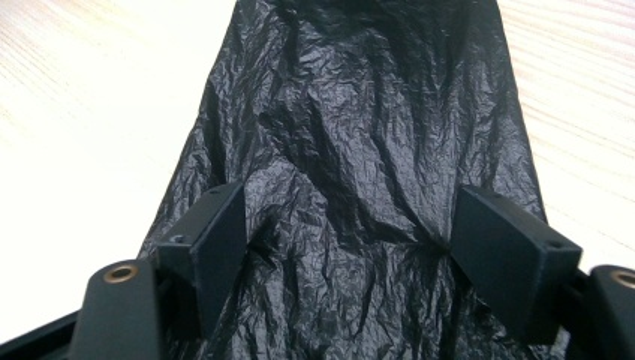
- Work out how far the surface at (322,243) is from the bag @ (360,171). Answer in m. Number only.
= 0.031
- Tell me the distance from the camera to the bag @ (360,171). Answer in m. Number only.
= 0.119
- How far from the surface at (216,165) is the surface at (72,99) (m)? Number only.
= 0.081
- In this photo, does the surface at (72,99) lie less than 0.059 m from the point the shot was taken from? Write 1 for yes and 0 for no.
= 0
